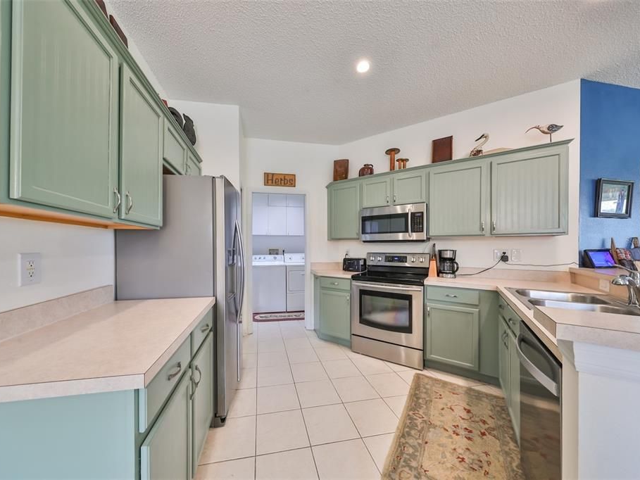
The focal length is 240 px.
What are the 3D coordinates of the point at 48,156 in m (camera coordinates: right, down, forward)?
(-0.80, -0.24, 0.66)

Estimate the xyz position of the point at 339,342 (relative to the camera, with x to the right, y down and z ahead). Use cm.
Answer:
(21, 126, 302)

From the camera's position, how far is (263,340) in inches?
121

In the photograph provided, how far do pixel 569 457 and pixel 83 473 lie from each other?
1380 millimetres

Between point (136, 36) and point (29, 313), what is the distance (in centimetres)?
191

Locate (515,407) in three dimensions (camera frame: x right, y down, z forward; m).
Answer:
(1.17, 1.02, 1.56)

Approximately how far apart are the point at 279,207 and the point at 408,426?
367cm

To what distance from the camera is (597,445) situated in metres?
0.67

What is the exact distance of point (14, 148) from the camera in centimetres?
56

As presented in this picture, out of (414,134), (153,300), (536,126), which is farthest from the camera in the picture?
(414,134)

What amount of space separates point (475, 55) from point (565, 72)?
0.92 m

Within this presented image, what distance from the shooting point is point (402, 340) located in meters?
2.52

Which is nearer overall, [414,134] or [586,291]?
[586,291]

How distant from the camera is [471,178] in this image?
2540 millimetres

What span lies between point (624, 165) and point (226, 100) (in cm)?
376

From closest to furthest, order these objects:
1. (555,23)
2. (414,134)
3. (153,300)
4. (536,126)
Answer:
(153,300), (555,23), (536,126), (414,134)

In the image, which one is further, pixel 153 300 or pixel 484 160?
pixel 484 160

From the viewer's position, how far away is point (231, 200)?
5.77 ft

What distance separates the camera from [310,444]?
1.50 meters

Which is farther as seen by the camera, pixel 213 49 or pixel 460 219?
pixel 460 219

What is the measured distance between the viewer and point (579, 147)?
91.8 inches

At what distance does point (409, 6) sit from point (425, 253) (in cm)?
223

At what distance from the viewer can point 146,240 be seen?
150cm
